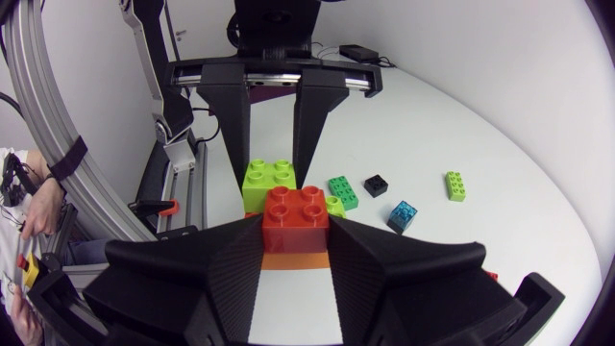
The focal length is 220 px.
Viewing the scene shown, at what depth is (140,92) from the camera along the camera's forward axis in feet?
5.618

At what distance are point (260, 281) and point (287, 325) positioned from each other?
3.02 inches

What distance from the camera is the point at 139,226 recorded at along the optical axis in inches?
7.07

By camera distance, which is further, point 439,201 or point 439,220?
point 439,201

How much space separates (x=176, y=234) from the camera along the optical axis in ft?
0.940

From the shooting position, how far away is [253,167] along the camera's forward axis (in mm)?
140

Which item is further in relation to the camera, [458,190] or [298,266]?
[458,190]

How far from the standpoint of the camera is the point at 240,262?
0.062 meters

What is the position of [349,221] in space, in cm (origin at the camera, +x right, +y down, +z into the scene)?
(2.1, 2.5, 8.8)

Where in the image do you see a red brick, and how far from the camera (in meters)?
[299, 213], 0.104 meters

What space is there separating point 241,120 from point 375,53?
1.099 m

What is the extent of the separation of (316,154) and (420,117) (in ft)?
1.147

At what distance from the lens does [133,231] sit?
0.165m

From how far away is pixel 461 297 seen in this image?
2.8 cm

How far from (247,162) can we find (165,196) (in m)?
0.320

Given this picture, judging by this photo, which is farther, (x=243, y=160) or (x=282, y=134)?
(x=282, y=134)

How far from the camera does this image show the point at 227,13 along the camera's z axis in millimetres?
2084

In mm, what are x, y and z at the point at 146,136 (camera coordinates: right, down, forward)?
(-1488, -242, 1746)
